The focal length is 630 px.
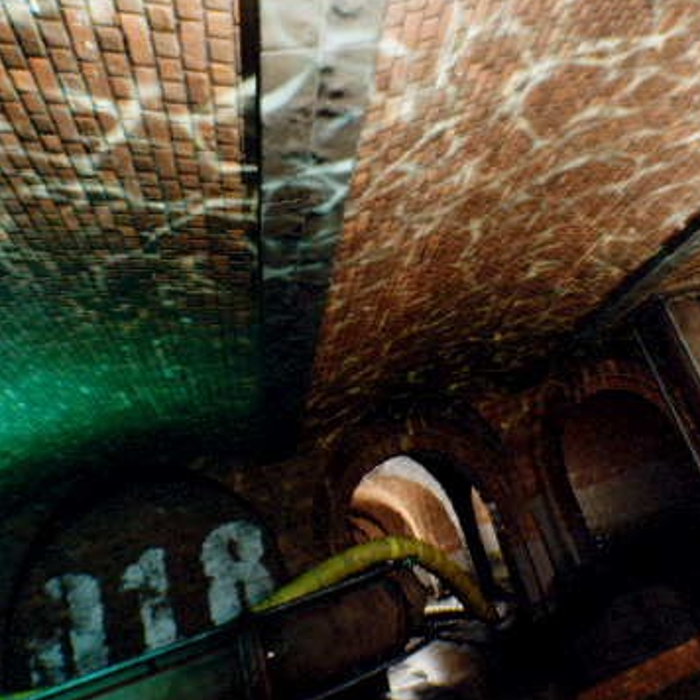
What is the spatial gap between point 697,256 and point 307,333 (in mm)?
6551

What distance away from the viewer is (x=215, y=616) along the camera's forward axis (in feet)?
39.6

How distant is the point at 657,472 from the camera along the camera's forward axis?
16.5 metres

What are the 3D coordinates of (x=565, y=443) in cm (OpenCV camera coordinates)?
(722, 305, 2044)

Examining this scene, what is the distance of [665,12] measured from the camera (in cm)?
388

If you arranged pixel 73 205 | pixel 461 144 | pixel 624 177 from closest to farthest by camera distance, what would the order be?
pixel 73 205 < pixel 461 144 < pixel 624 177

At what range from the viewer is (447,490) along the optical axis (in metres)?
18.2

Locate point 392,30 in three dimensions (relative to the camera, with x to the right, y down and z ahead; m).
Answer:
(0.22, -1.66, 3.12)

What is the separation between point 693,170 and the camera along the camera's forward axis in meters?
5.85

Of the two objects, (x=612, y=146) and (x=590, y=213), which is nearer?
(x=612, y=146)

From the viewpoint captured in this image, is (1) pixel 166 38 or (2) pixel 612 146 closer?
(1) pixel 166 38

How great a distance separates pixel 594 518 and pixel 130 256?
1943cm

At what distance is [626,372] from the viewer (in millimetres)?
14508

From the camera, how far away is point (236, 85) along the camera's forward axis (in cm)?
323

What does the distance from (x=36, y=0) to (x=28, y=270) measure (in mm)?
2502

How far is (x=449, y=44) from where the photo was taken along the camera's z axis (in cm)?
343

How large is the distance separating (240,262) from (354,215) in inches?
37.9

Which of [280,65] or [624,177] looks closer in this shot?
[280,65]

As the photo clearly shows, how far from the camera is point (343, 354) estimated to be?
26.7ft

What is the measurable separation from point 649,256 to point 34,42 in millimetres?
7032

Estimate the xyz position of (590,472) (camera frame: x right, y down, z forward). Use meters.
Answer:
(7.87, 3.94, 19.92)

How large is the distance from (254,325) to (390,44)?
3.45m

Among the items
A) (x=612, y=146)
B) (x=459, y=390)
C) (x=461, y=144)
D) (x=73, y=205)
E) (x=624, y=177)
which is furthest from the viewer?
(x=459, y=390)
